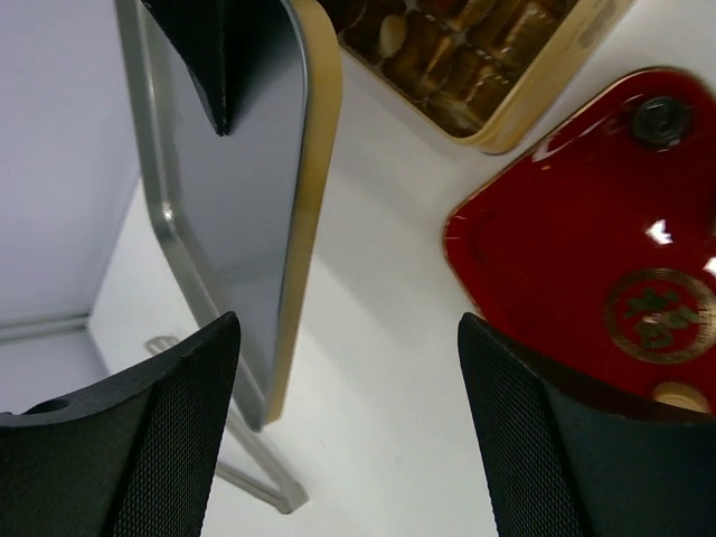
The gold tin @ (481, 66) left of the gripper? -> no
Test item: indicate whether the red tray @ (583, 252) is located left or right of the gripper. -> right
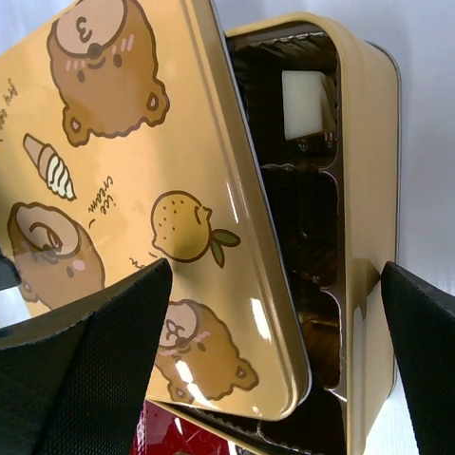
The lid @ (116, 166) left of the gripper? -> yes
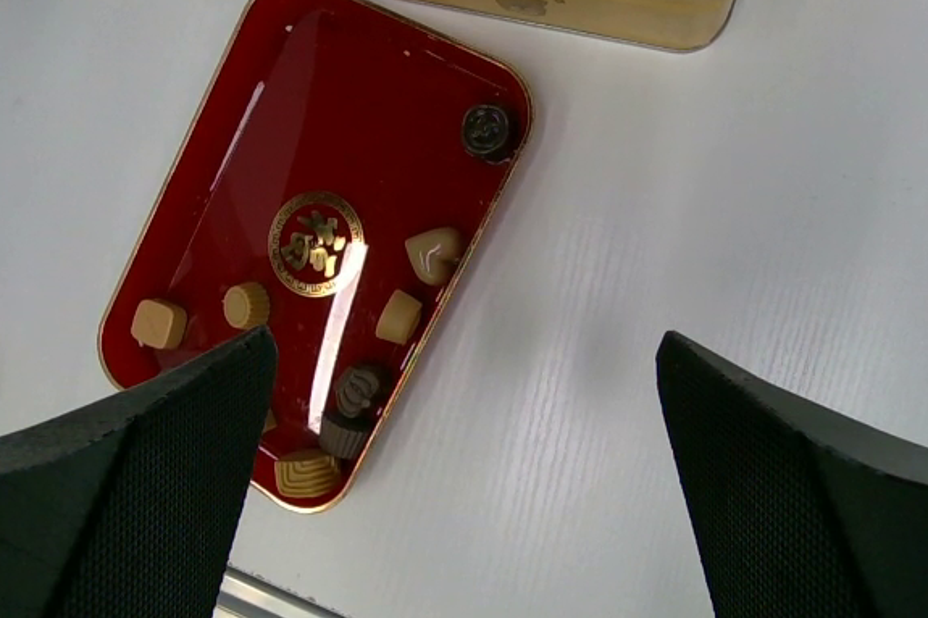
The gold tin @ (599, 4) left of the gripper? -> no
